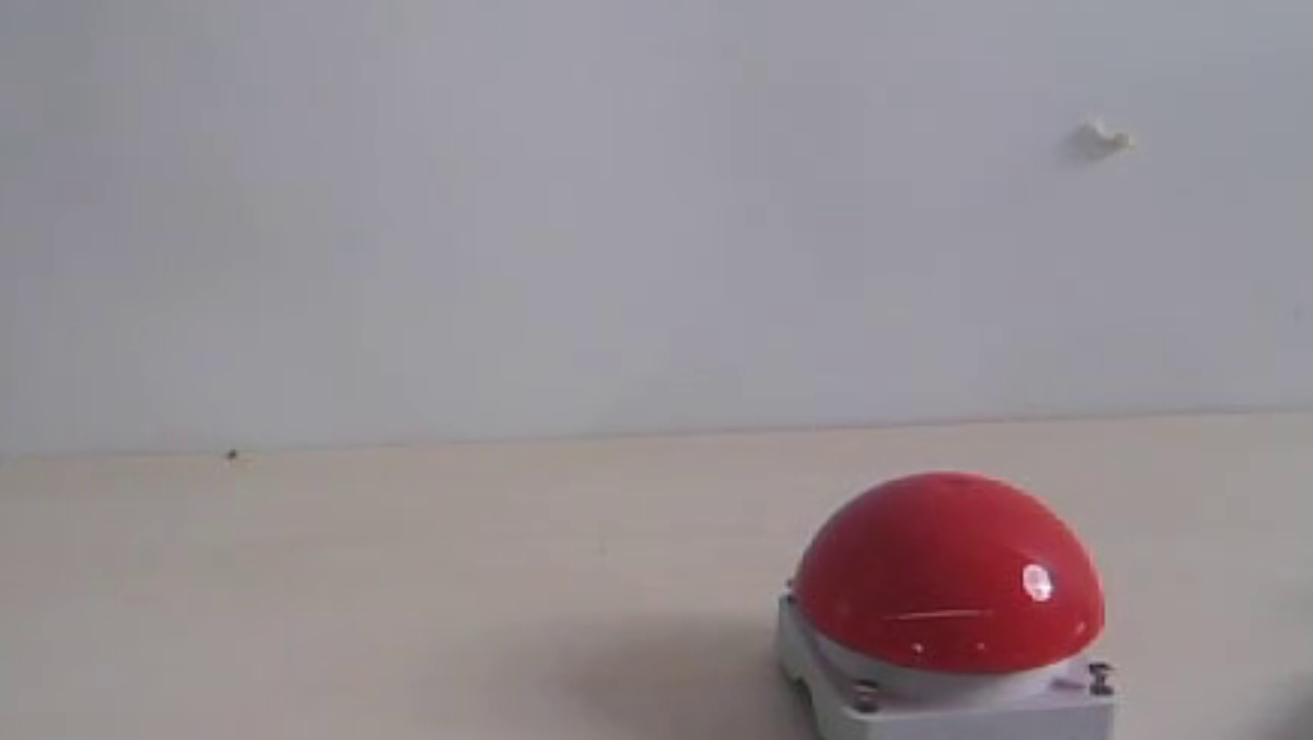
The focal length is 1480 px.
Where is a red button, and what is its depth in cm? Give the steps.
Location: (937, 572)
Edge pixels: (798, 572), (1094, 572)
Size in the image = 1094 - 798 = 296 px
True size ≈ 8.7 cm
Distance from the camera = focal length × true size / size in the image = 1480 × 8.7 / 296 = 43.5 cm
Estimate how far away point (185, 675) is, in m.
0.552
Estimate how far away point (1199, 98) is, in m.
0.606
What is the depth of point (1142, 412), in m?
0.675
